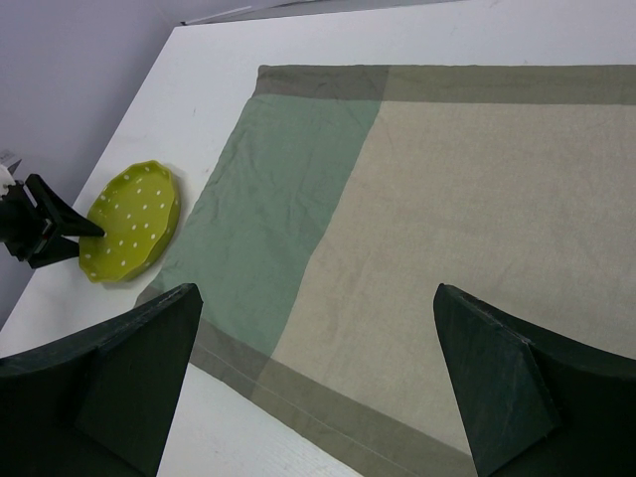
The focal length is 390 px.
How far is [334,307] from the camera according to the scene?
1.268ft

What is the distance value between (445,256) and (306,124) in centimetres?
25.3

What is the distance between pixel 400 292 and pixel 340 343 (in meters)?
0.074

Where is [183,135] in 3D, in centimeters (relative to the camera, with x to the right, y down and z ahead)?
(-20.8, -16.0, 61.8)

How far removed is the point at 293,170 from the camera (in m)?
0.480

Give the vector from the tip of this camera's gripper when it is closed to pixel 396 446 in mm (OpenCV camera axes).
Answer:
(66, 149, 166)

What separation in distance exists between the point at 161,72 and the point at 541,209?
68.7 centimetres

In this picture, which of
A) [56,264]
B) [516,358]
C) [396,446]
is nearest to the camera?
[516,358]

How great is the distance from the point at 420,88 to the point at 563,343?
0.410 metres

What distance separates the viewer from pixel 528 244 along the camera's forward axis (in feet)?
1.078

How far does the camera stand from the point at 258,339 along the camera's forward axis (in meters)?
0.410

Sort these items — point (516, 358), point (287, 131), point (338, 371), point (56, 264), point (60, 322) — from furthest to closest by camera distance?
1. point (56, 264)
2. point (60, 322)
3. point (287, 131)
4. point (338, 371)
5. point (516, 358)

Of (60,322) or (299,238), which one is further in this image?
(60,322)

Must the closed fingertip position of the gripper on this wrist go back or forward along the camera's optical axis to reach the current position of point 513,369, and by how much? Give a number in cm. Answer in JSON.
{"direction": "back", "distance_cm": 6.2}

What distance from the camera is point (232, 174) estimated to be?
0.528 m

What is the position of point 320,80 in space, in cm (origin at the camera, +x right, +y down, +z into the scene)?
(0.8, -20.9, 52.2)

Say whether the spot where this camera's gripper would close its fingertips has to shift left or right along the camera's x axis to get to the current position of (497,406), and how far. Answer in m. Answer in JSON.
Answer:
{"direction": "right", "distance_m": 0.045}

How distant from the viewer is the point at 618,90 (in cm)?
34.4

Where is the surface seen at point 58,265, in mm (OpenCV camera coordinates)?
(-421, 47, 637)

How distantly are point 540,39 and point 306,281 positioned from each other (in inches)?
13.75

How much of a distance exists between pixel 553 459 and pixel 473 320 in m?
0.041

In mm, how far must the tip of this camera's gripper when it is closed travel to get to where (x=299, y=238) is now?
289

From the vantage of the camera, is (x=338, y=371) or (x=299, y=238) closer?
(x=338, y=371)

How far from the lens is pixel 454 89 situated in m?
0.421

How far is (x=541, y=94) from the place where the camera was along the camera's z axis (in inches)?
14.73

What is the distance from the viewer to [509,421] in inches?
3.53

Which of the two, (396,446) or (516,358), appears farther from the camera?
(396,446)
